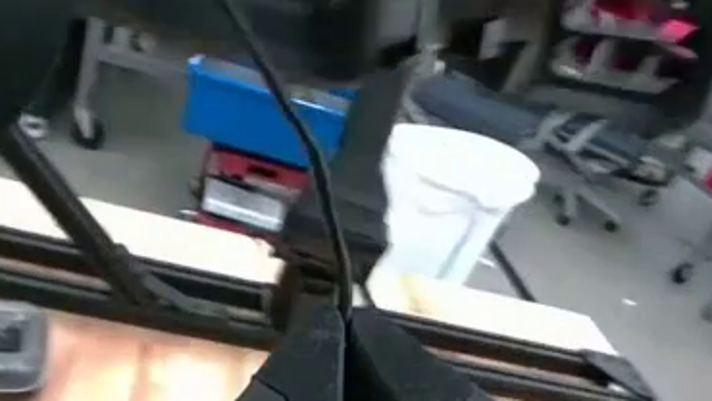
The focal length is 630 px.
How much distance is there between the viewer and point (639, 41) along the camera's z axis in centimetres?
10.7

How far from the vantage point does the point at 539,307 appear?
0.775 m

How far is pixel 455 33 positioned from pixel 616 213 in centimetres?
395.5

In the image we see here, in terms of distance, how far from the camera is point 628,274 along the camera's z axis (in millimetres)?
3120

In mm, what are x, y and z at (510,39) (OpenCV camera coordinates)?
(28, -29, 118)

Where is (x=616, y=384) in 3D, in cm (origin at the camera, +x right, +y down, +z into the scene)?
(26.1, 18.7, 65.5)

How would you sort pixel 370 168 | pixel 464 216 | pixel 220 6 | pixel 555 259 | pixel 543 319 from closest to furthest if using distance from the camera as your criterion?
pixel 220 6 → pixel 370 168 → pixel 543 319 → pixel 464 216 → pixel 555 259

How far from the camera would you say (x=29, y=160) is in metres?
0.419

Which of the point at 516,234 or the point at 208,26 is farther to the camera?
the point at 516,234

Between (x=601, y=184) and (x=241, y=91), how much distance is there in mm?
2970

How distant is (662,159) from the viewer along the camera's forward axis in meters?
3.861

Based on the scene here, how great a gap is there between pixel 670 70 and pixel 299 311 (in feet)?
1.448

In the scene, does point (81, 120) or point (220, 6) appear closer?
point (220, 6)

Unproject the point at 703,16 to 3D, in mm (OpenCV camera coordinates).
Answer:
(52, -28, 101)

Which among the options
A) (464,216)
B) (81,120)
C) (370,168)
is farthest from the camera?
(81,120)

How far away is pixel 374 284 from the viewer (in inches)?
26.90

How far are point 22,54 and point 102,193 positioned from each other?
212.6 cm

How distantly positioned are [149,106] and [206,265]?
236.0 cm

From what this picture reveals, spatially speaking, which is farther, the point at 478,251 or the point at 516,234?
the point at 516,234

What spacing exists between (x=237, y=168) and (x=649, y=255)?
2.427 metres

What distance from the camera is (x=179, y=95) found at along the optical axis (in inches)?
118.45

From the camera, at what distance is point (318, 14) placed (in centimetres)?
11.2

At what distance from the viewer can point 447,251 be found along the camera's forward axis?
180.3 cm
